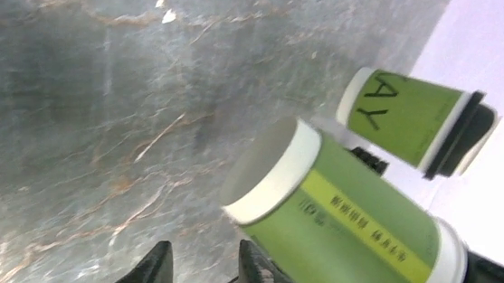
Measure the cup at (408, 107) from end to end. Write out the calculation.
Physical span ≈ 13.0 cm
Endpoints: (355, 74), (478, 150)
Apparent span = √((478 - 355)² + (150 - 74)²) = 145 px
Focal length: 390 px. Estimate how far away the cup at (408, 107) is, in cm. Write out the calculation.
Distance from the camera = focal length · physical span / apparent span = 390 · 13.0 / 145 = 35.0 cm
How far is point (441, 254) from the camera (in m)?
0.193
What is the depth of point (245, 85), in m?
0.223
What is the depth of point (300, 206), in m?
0.188
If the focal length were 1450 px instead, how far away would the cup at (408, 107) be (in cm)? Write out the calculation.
Distance from the camera = focal length · physical span / apparent span = 1450 · 13.0 / 145 = 130.0 cm
